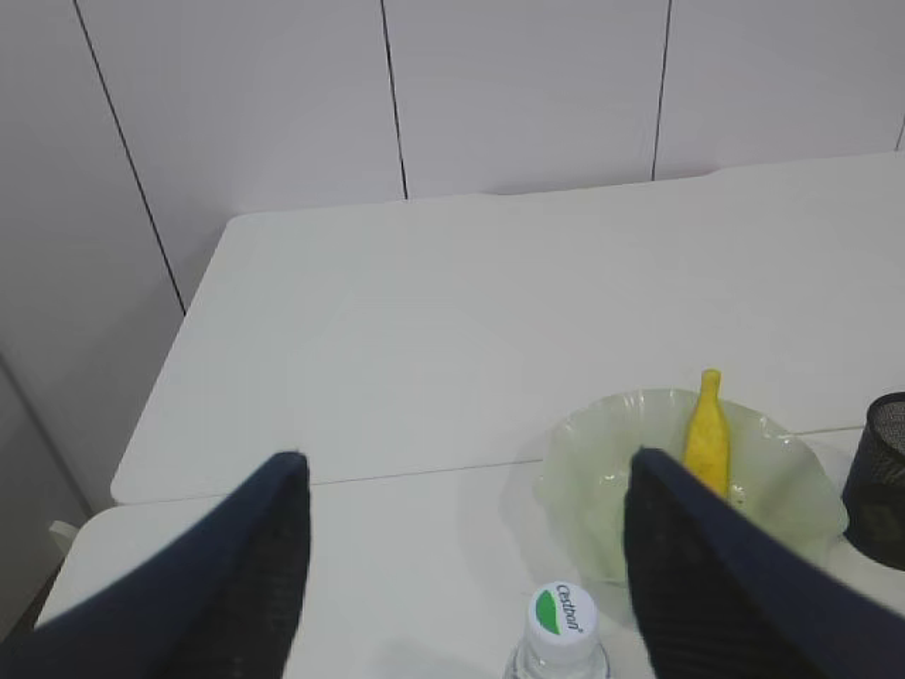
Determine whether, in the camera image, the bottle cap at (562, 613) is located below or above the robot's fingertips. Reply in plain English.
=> The bottle cap at (562, 613) appears below the robot's fingertips in the camera image.
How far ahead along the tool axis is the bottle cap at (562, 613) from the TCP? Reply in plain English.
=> The gripper's remaining advance to be level with the bottle cap at (562, 613) is 14 centimetres.
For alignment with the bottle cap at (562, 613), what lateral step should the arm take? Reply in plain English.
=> Relative to the jaws, the side-to-side position of the bottle cap at (562, 613) is 4 centimetres to the right.
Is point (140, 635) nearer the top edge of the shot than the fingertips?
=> No.
